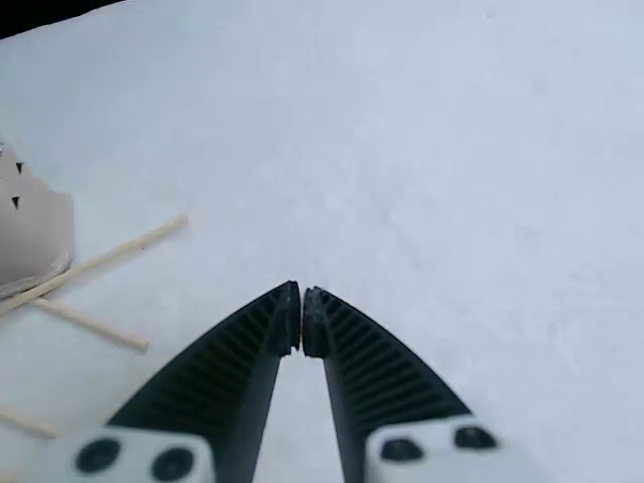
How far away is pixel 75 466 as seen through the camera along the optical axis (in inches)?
2.75

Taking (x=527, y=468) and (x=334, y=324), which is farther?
(x=334, y=324)

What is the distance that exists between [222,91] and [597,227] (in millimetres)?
272

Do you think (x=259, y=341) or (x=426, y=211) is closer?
(x=259, y=341)

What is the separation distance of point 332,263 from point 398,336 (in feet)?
0.19

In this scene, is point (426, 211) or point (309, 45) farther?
point (309, 45)

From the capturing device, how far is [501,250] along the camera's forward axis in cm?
26.3

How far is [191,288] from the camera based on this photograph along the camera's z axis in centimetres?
27.2

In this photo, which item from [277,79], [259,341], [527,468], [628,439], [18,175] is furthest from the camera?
[277,79]

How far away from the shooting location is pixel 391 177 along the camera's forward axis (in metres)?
0.29

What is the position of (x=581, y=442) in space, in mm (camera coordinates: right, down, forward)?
(117, 94, 214)

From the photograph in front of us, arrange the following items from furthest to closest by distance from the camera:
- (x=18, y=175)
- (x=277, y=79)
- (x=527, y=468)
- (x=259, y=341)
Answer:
(x=277, y=79) → (x=18, y=175) → (x=259, y=341) → (x=527, y=468)

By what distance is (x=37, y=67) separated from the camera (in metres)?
0.39

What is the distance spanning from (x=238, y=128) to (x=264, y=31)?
0.336ft

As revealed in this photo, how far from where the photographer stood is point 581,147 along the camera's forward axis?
29.1 centimetres

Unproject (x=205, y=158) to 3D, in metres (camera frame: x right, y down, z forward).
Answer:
(-0.088, -0.058, 0.317)

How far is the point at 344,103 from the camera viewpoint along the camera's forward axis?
32.8 cm

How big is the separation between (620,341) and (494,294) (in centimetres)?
6.5

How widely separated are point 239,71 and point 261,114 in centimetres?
4.9

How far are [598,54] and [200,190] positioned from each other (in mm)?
297

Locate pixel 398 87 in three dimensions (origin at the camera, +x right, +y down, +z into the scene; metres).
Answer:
(0.049, -0.113, 0.330)

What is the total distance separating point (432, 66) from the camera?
336 millimetres

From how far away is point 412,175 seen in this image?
293mm
